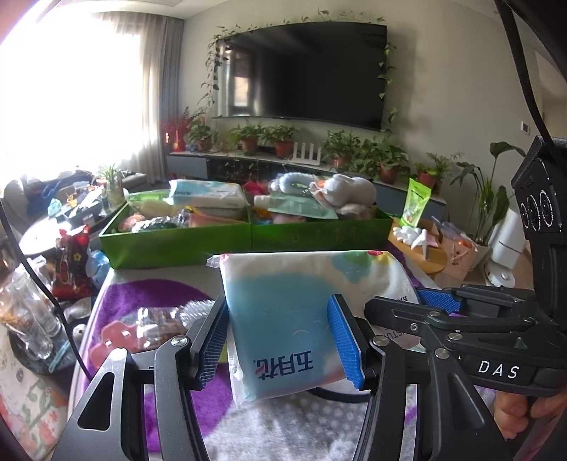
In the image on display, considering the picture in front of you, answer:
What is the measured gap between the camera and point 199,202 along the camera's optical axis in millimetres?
348

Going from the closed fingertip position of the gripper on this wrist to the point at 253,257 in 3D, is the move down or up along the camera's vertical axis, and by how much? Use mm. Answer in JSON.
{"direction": "up", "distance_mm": 26}

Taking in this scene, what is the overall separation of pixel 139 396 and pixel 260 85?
2.079m

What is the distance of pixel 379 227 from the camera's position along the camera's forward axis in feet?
1.269

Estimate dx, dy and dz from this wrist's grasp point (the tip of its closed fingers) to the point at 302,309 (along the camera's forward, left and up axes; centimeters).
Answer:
(-1.5, -1.2, -0.2)

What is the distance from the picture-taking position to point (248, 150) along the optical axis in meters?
1.734

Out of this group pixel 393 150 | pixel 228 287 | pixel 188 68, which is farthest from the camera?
pixel 188 68

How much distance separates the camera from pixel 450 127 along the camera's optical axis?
108.9cm

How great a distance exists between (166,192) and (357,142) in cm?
135.2

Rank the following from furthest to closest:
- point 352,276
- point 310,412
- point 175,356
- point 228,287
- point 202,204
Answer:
point 202,204 > point 310,412 > point 352,276 > point 228,287 > point 175,356

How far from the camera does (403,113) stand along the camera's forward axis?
1.231 m

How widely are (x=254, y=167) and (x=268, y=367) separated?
1.798 meters

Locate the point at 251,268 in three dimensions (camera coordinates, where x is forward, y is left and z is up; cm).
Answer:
(12.1, 1.7, -1.4)

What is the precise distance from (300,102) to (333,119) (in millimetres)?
304

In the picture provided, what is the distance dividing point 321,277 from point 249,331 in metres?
0.056

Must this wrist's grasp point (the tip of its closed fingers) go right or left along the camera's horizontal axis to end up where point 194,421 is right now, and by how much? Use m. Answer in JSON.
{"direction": "left", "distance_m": 0.024}

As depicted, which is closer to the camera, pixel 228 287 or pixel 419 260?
pixel 228 287

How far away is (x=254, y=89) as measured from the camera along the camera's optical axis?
159.6 centimetres

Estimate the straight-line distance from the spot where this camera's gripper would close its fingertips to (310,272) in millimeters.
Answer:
24

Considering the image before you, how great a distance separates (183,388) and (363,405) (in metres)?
0.200

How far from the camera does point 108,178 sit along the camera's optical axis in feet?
2.490

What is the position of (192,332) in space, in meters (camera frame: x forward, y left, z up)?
(0.081, 0.037, -0.038)

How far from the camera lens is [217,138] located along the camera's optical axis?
1.922 m

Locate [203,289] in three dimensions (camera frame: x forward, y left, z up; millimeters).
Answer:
(298, 113, -68)

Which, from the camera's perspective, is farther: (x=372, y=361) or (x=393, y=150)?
(x=393, y=150)

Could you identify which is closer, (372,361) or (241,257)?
(372,361)

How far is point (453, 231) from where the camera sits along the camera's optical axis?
1105mm
